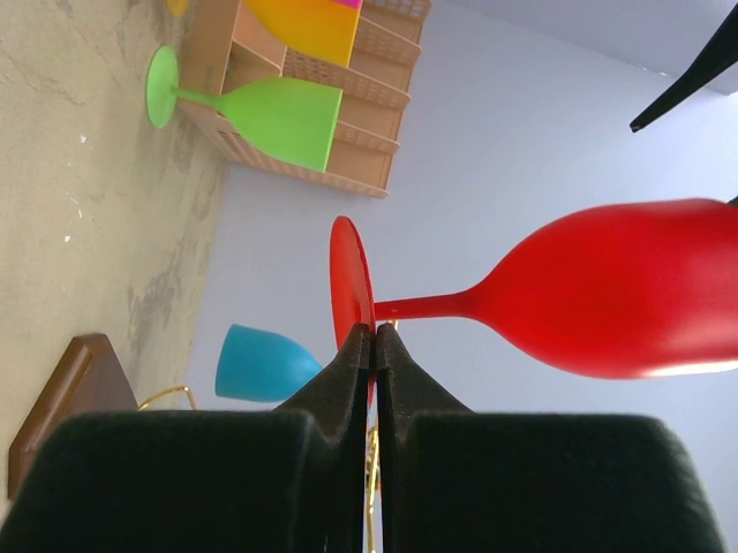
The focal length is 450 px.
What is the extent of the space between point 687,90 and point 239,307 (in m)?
0.731

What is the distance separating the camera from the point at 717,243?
0.174m

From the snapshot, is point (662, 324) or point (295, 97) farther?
point (295, 97)

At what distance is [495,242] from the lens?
2.829 feet

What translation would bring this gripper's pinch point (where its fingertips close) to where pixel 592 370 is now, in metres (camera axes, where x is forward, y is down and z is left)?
(0.034, 0.020, -0.089)

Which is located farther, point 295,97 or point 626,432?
point 295,97

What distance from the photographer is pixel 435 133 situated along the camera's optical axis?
2.726 feet

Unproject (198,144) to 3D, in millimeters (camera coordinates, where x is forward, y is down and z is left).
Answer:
(577, -177, 228)

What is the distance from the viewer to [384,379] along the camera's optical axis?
0.096 metres

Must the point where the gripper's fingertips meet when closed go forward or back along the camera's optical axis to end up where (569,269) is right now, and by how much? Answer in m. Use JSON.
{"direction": "forward", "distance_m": 0.023}

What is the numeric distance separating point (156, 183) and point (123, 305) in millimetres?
129

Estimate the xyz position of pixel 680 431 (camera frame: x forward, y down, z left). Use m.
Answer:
(0.924, 0.308, -0.629)

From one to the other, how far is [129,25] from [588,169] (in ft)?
2.636

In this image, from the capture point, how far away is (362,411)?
0.079 m

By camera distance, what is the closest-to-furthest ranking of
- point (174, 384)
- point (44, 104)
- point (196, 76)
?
point (44, 104) < point (196, 76) < point (174, 384)

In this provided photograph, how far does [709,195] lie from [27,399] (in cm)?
113.4

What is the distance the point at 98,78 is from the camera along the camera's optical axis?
1.035 feet

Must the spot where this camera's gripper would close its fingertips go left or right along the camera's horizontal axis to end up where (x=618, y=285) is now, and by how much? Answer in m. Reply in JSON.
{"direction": "right", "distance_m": 0.092}

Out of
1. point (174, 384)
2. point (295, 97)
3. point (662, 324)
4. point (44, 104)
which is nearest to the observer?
point (662, 324)

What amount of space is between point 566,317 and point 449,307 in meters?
0.045

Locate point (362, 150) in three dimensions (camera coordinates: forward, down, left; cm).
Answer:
(80.0, -23.4, 2.5)

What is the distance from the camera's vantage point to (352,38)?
0.397 m

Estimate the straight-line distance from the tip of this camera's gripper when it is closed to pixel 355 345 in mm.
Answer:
30

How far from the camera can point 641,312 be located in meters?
0.167

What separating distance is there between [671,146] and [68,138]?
1009 millimetres

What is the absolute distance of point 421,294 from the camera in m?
0.851
